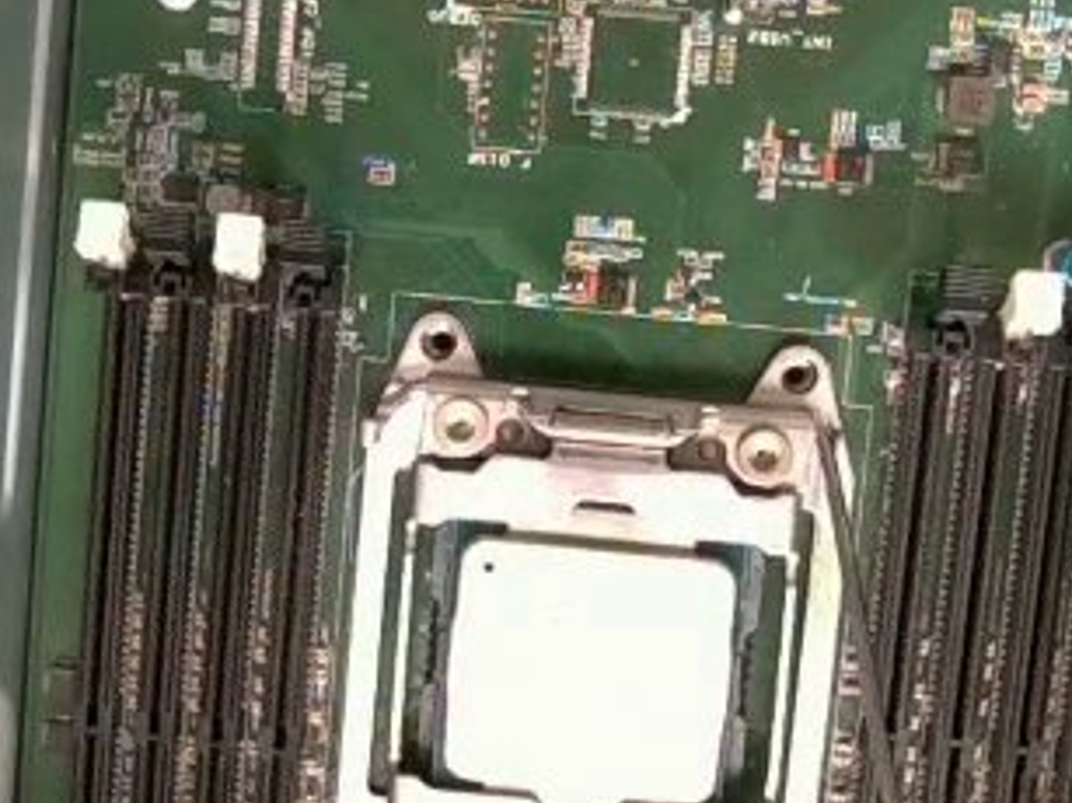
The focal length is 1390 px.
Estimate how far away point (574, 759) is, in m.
0.21
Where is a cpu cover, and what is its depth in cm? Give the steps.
Location: (396, 668)
Edges: (347, 630), (837, 677)
Apparent size = sqrt((837 - 347)^2 + (677 - 630)^2) = 492 px
Real size: about 7.7 cm
Depth = focal length * real size / apparent size = 1390 * 7.7 / 492 = 21.8 cm
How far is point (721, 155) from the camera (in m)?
0.21
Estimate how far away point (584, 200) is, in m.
0.21
